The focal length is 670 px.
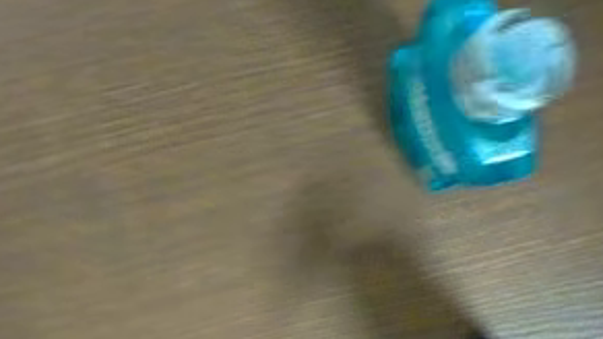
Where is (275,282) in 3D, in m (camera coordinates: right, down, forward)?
(-0.013, 0.063, 0.374)

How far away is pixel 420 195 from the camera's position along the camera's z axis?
1.229ft

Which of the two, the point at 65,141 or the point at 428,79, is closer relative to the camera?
the point at 428,79

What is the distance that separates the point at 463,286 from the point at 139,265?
0.594 ft

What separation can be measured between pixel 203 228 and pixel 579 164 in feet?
0.710

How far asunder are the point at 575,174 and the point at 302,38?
17.4 centimetres

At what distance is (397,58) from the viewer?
351 mm

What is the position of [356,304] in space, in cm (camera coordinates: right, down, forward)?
(3.1, 7.6, 37.3)

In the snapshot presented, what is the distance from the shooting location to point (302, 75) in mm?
379

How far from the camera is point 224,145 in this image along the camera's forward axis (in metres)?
0.378

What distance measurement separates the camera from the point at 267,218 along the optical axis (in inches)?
14.80

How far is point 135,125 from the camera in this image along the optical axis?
38.0 centimetres

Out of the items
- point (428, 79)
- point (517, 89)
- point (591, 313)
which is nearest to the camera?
point (517, 89)

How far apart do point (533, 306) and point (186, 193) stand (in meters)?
0.206

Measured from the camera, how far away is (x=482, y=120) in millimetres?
243

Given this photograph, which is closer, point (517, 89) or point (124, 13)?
point (517, 89)

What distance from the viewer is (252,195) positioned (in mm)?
377

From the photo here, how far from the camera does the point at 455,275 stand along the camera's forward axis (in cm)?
37.2

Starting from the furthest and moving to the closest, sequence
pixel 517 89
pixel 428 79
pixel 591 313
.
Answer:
pixel 591 313
pixel 428 79
pixel 517 89

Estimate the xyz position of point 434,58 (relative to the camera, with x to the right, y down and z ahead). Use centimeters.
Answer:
(5.1, -4.2, 25.2)

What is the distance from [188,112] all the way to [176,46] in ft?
0.123

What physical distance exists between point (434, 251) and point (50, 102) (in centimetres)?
22.8
